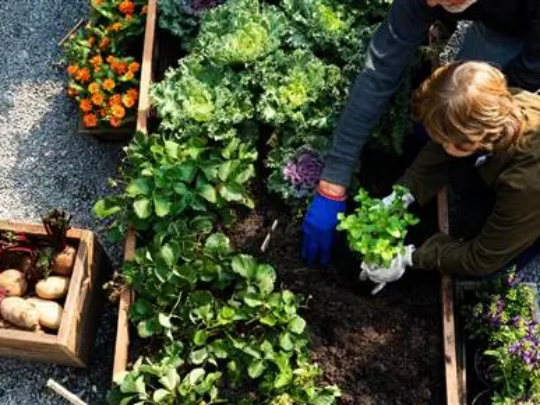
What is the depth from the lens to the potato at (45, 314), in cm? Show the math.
Edge pixels: (27, 299), (56, 330)
Actual size parallel to the image plane ≈ 16.1 cm
Size in the image = sqrt((56 - 27)^2 + (330 - 299)^2) = 42 px
Focal length ≈ 770 px
Depth = focal length * actual size / size in the image = 770 * 16.1 / 42 = 295.2 cm
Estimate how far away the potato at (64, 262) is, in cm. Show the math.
Edge pixels: (66, 245), (66, 276)
Actual size parallel to the image plane ≈ 11.8 cm
Size in the image = 276 - 245 = 31 px
Depth = focal length * actual size / size in the image = 770 * 11.8 / 31 = 293.1 cm
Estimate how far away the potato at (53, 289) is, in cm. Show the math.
Edge pixels: (34, 288), (67, 288)
Actual size parallel to the image plane ≈ 12.8 cm
Size in the image = 67 - 34 = 33 px
Depth = focal length * actual size / size in the image = 770 * 12.8 / 33 = 298.7 cm
